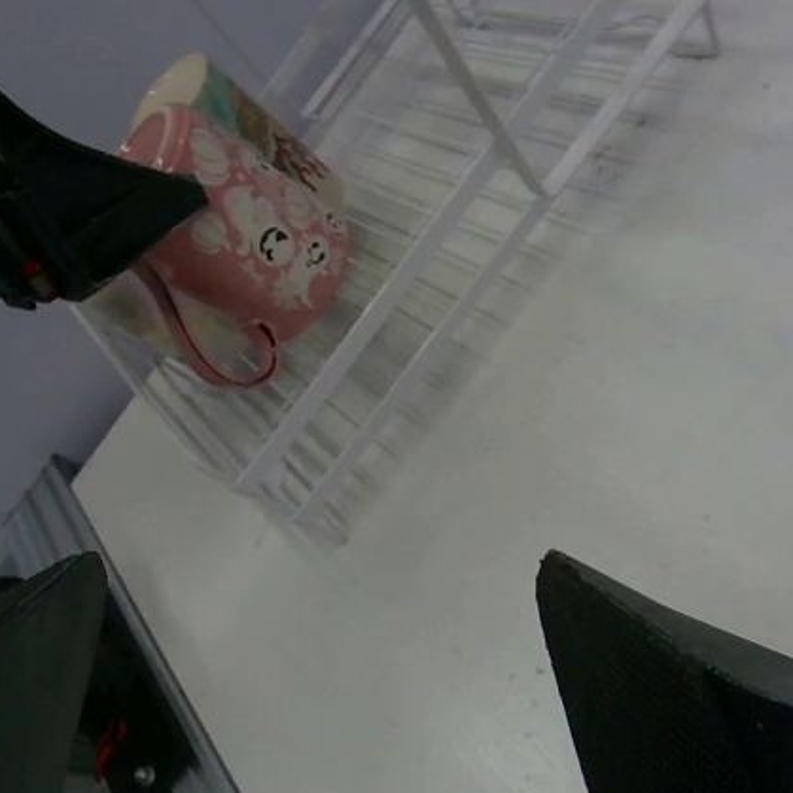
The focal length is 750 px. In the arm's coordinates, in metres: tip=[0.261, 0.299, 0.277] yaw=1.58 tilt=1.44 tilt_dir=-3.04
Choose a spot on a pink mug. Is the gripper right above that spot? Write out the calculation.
Pink mug: pixel (260, 256)
Going straight down, the gripper lands at: (675, 746)
Gap right in the picture ≈ -0.108 m
Gap up in the picture ≈ 0.229 m
Picture right, in the arm's axes = (cos(yaw), sin(yaw)) = (cos(1.58), sin(1.58)) = (-0.009, 1.000)
Picture up, in the arm's axes = (-sin(yaw), cos(yaw)) = (-1.000, -0.009)
Move = gap right × picture right + gap up × picture up = -0.108 × (-0.009, 1.000) + 0.229 × (-1.000, -0.009) = (-0.228, -0.110) m
New position = tip + move = (0.261, 0.299) + (-0.228, -0.110) = (0.033, 0.189) m
Length of the move = √((-0.228)² + (-0.110)²) = 0.253 m
Lined up (within 0.02 m)? 0.253 ≥ 0.02, so no
